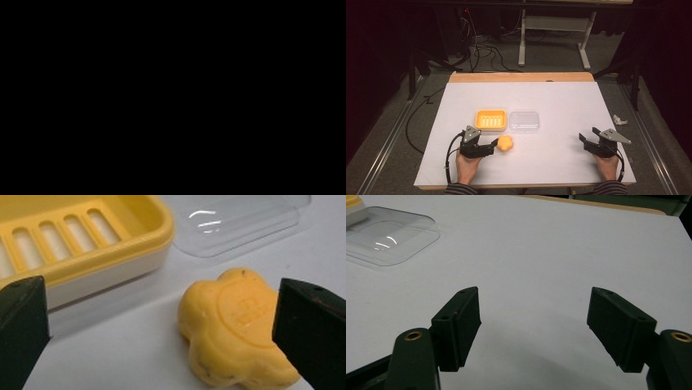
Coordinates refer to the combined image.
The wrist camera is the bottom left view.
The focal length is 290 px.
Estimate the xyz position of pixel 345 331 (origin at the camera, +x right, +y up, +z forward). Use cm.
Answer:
(4.0, -0.9, 7.5)

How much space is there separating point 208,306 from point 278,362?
3.8cm

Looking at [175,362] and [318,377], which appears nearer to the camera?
[318,377]

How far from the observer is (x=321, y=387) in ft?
0.27

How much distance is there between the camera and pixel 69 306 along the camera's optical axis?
16.2 centimetres

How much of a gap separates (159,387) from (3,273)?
108mm

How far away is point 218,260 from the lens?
213mm

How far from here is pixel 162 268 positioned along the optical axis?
0.642 feet

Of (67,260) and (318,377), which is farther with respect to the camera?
(67,260)

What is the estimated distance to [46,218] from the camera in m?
0.19

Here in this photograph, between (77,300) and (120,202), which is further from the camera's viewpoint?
(120,202)

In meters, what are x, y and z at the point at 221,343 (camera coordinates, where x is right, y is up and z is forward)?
(0.020, -0.022, 0.133)

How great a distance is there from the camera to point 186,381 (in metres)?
0.15

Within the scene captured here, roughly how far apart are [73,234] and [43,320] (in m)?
0.11

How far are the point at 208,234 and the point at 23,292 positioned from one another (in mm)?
170

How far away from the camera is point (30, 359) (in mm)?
77

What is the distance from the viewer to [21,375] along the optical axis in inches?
2.81
